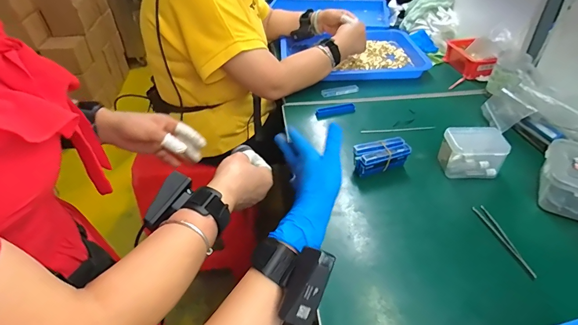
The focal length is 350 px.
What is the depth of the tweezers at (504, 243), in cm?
50.8
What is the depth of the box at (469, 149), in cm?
61.5
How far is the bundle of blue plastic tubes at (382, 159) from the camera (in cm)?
62.4
